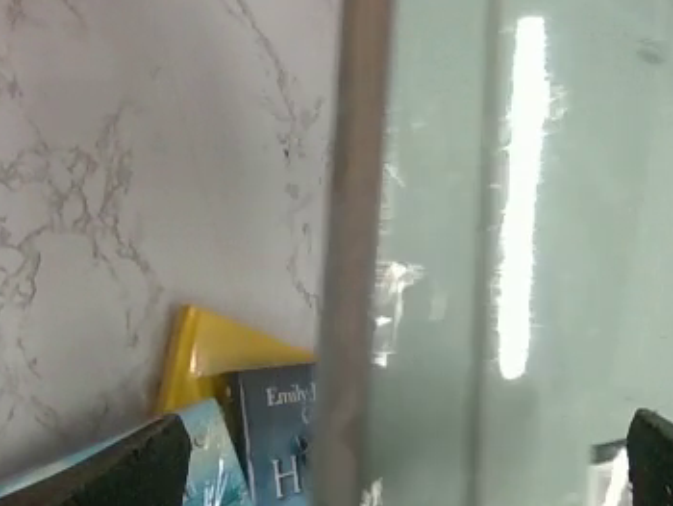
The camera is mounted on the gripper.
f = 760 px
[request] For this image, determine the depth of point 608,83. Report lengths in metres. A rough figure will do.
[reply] around 0.18 m
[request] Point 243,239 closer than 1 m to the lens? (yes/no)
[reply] yes
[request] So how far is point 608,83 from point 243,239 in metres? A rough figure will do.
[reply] around 0.40 m
